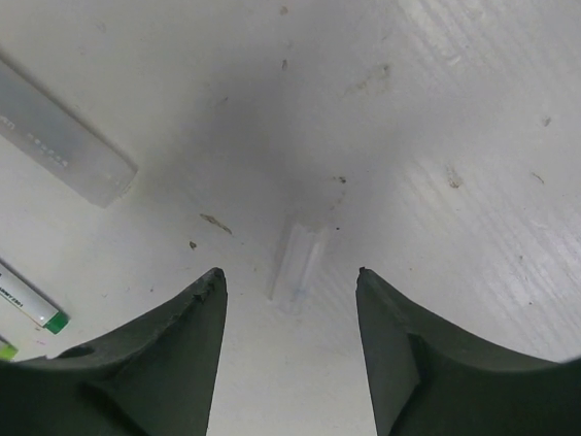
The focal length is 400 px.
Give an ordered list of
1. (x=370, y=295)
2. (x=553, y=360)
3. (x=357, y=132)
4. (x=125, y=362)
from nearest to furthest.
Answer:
1. (x=125, y=362)
2. (x=370, y=295)
3. (x=357, y=132)
4. (x=553, y=360)

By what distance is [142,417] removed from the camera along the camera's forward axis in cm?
6.7

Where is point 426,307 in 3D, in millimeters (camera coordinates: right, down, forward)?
(61, 40, 176)

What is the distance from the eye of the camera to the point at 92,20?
146mm

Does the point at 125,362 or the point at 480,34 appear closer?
the point at 125,362

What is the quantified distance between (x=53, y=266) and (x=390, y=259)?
0.160 meters

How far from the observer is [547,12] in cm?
12.7

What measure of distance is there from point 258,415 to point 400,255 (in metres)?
0.126

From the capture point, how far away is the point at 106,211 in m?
0.178

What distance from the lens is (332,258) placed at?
6.80 inches

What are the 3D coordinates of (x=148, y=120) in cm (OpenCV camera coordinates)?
(-5.5, -3.8, 15.8)

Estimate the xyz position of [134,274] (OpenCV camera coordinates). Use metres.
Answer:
(-0.074, 0.027, 0.190)

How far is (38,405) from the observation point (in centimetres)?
4.5

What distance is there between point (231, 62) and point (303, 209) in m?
0.062

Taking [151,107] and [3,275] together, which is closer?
[151,107]

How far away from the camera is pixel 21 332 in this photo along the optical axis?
217mm

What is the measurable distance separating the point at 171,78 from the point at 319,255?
0.091 m

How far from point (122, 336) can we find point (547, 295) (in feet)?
0.546

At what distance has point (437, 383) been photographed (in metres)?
0.067

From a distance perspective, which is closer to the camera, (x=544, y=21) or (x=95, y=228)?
(x=544, y=21)

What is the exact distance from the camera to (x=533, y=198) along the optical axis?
0.495 feet

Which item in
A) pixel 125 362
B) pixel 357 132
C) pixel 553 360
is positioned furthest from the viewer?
pixel 553 360

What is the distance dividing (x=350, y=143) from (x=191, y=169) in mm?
65
